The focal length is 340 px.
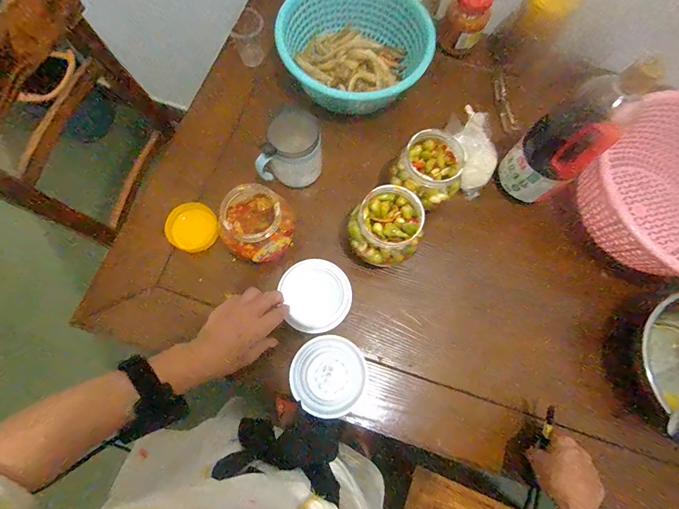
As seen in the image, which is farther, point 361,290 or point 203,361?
point 361,290

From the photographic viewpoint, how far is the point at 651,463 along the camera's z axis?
432 millimetres

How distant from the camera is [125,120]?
0.777m

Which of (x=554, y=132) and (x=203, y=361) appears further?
(x=554, y=132)

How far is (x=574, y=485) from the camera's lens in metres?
0.396

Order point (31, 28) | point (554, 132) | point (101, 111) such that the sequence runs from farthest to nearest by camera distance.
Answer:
point (101, 111)
point (31, 28)
point (554, 132)

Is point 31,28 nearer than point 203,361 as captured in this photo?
No

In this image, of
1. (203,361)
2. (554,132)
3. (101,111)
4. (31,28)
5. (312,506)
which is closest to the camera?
(312,506)

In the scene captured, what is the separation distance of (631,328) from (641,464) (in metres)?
0.190

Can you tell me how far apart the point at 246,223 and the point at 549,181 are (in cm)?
46.1

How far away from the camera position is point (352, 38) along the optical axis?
2.052ft

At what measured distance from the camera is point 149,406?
1.205 feet

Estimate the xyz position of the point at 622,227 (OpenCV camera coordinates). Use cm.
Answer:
(41.5, -3.9, 49.6)

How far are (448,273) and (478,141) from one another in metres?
0.328

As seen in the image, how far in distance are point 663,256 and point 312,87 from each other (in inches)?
23.00

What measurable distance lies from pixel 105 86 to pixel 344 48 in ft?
1.658

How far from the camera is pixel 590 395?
522 millimetres

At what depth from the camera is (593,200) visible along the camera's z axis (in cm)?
54.2

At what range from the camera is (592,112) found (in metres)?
0.434

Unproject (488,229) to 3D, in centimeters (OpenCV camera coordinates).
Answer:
(32.4, -5.5, 73.7)

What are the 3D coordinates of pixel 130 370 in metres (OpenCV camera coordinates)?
(-0.221, 0.123, 0.360)

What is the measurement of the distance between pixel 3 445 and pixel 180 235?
1.093 feet

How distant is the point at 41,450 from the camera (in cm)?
29.2
